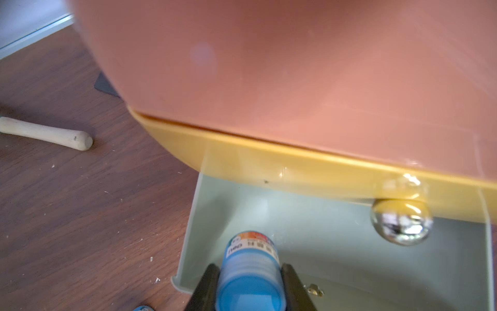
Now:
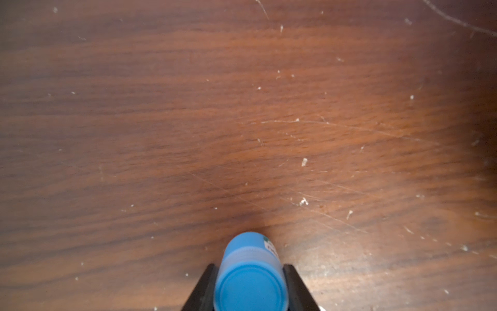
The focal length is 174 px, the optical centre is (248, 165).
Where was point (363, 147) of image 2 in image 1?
[178, 236]
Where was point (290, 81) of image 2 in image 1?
[132, 220]
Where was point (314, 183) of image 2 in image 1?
[159, 266]
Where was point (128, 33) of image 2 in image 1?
[44, 232]
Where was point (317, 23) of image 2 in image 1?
[137, 187]
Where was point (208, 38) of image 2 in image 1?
[85, 217]
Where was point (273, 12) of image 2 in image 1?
[114, 191]
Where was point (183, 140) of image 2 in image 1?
[85, 274]
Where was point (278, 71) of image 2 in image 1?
[124, 218]
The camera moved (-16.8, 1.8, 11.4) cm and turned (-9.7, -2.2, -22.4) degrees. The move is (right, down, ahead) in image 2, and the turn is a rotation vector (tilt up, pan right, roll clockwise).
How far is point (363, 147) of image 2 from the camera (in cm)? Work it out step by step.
Match in image 1: (178, 236)
Lens distortion: small, but non-square pixels can throw off triangulation
Depth ≈ 11.2 cm
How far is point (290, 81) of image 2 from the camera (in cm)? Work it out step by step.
Match in image 1: (132, 220)
Lens distortion: small
With the camera's turn undone = (132, 220) rotated by (9.7, 2.2, 22.4) degrees = (137, 144)
Shift in x = 137 - 290 = -153 px
Pixels from centre = 137 - 248 = -111 px
Depth = (focal length * move right - pixels from centre * move ahead) / shift = (174 * (-16.8) - (-111) * 11.4) / (-153) = (-2923.2 - (-1265.4)) / (-153) = -1657.8 / (-153) = 10.8 cm
